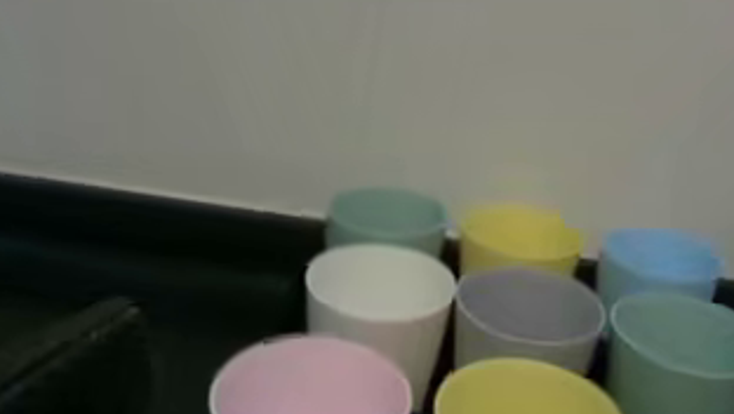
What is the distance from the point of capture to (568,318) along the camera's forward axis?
1.346 ft

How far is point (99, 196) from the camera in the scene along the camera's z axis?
58.8 centimetres

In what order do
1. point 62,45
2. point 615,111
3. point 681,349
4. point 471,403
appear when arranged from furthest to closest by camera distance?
1. point 62,45
2. point 615,111
3. point 681,349
4. point 471,403

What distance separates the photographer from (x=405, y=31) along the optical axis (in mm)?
485

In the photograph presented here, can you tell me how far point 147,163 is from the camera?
0.579 metres

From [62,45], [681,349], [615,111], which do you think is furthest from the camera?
[62,45]

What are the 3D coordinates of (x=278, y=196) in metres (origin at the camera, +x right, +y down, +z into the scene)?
(-0.061, -0.009, 0.560)

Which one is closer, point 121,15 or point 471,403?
point 471,403

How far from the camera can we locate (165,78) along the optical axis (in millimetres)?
549

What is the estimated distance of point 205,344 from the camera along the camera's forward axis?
0.493 metres

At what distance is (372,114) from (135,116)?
0.580ft

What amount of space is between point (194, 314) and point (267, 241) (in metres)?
0.075

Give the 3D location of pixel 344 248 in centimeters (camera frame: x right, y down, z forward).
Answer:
(-1.2, 2.4, 47.3)

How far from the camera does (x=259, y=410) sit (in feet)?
1.102

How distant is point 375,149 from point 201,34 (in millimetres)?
141

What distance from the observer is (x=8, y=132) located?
1.958 ft

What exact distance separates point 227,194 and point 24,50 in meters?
0.174

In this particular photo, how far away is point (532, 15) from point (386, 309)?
0.202 metres

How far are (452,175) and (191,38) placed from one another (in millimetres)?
200

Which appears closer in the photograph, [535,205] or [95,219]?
[535,205]

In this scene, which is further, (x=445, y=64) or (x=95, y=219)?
(x=95, y=219)

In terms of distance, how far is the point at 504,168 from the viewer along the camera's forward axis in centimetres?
50.1

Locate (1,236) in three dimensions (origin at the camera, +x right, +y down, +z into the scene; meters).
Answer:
(-0.269, 0.019, 0.613)
